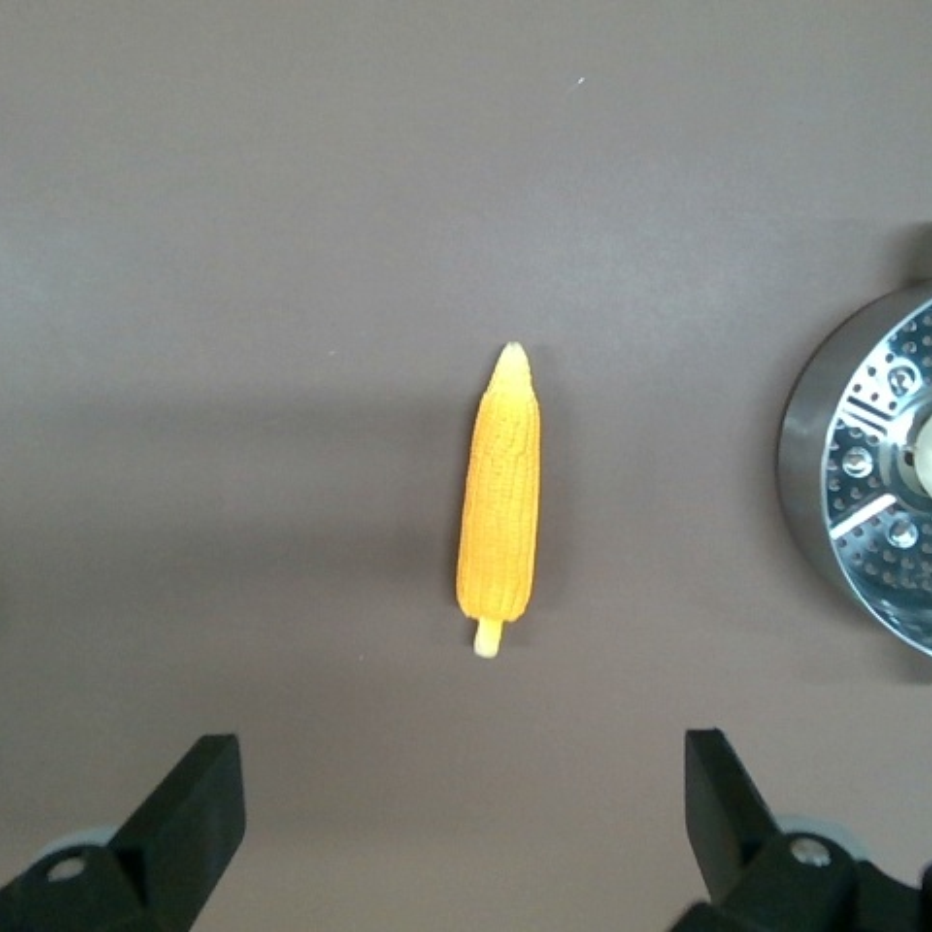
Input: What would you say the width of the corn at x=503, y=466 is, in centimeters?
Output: About 4.6 cm
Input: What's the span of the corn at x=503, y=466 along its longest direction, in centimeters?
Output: About 21.1 cm
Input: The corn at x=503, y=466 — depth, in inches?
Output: About 18.6 in
